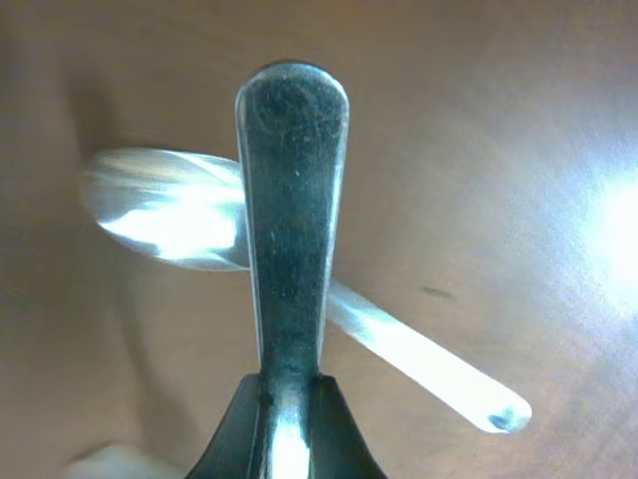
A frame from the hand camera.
Input: How far is the spot at pixel <536, 173> from where the picture was taken?
Output: 16.5cm
Input: What distance is the spoon at <162, 220> from the camera at?
Output: 16.6cm
Input: Determine whether the spot at pixel <480, 449> or the spot at pixel <56, 75> is closer to the camera.
Output: The spot at pixel <56, 75>
